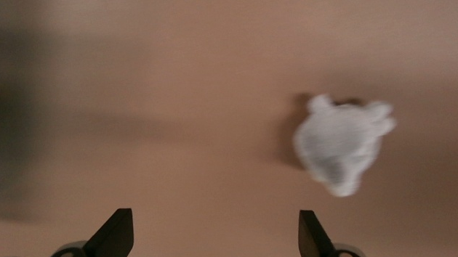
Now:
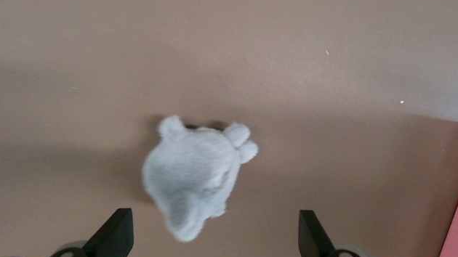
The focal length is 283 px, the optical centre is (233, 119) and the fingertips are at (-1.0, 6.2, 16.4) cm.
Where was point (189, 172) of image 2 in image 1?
[339, 142]
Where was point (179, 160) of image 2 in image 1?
[329, 132]
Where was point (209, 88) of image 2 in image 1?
[349, 69]
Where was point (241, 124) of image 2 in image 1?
[383, 100]
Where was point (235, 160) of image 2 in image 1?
[377, 133]
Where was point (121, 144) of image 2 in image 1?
[275, 118]
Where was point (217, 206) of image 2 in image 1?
[364, 170]
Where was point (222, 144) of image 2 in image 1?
[365, 120]
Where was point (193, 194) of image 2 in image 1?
[345, 160]
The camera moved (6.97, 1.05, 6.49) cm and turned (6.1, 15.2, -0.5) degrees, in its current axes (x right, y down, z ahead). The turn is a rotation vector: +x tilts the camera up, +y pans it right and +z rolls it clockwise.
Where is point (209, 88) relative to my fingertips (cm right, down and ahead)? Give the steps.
Same point in image 1: (349, 69)
Lens distortion: small
With the camera's turn undone = (349, 69) rotated by (-6.1, -15.2, 0.5) degrees = (268, 103)
Shift in x = 268 − 209 = 59 px
Pixels from centre = 268 − 233 = 35 px
Depth = (focal length × move right − pixels from centre × move ahead) / shift = (283 × 6.97 − 35 × 6.49) / 59 = (1972.51 − 227.15) / 59 = 1745.36 / 59 = 29.6 cm
Right of the camera = (x − centre x) × depth / focal length = (209 − 233) × 29.6 / 283 = -2.5 cm
Down from the camera = (y − centre y) × depth / focal length = (88 − 119) × 29.6 / 283 = -3.2 cm
From the fingertips = (right, down, depth) − fingertips = (-2.5, -3.2, 29.6) − (-1.0, 6.2, 16.4) = (-1.5, -9.4, 13.2) cm
Between the fingers? no
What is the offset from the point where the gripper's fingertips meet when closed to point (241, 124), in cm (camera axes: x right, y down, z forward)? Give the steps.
Same point in image 1: (383, 100)
Lens distortion: small
With the camera's turn undone = (383, 100) rotated by (-6.1, -15.2, 0.5) degrees = (297, 132)
Shift in x = 297 − 241 = 56 px
Pixels from centre = 297 − 233 = 64 px
Depth = (focal length × move right − pixels from centre × move ahead) / shift = (283 × 6.97 − 64 × 6.49) / 56 = (1972.51 − 415.36) / 56 = 1557.15 / 56 = 27.8 cm
Right of the camera = (x − centre x) × depth / focal length = (241 − 233) × 27.8 / 283 = 0.8 cm
Down from the camera = (y − centre y) × depth / focal length = (124 − 119) × 27.8 / 283 = 0.5 cm
From the fingertips = (right, down, depth) − fingertips = (0.8, 0.5, 27.8) − (-1.0, 6.2, 16.4) = (1.8, -5.7, 11.4) cm
Between the fingers? no
